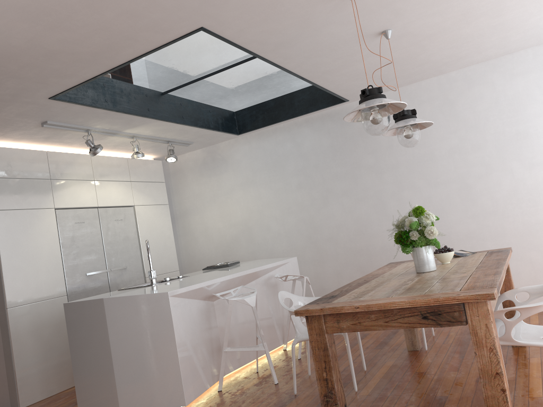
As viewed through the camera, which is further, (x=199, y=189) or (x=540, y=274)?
(x=199, y=189)

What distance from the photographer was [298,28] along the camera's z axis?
3.22m

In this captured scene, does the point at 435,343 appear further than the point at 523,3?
Yes

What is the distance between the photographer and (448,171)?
494 cm

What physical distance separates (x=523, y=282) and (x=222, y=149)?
3863 mm

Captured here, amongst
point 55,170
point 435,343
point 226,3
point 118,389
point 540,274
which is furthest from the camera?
point 55,170

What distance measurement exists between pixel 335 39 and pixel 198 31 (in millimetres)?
1096

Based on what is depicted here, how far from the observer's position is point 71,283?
494 cm

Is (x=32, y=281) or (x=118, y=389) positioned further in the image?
(x=32, y=281)

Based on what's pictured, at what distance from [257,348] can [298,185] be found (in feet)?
8.29

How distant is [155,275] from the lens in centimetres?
407

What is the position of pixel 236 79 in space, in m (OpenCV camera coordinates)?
(-0.36, -1.29, 4.87)

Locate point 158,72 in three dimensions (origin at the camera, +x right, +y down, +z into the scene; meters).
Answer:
(-1.04, -1.21, 4.33)

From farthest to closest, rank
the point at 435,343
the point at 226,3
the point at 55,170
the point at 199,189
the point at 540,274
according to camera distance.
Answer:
the point at 199,189 > the point at 55,170 > the point at 540,274 > the point at 435,343 > the point at 226,3

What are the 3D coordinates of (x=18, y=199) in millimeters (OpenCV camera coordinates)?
(-2468, -39, 4594)

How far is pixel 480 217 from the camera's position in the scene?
4797 mm

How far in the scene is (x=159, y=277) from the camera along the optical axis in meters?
6.05

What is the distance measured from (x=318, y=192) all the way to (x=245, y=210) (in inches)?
42.3

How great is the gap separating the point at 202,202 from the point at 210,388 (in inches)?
122

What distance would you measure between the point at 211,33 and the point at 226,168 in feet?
10.8

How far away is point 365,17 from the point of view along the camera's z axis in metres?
3.23

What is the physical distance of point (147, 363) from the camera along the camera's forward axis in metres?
3.41

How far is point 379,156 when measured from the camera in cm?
528
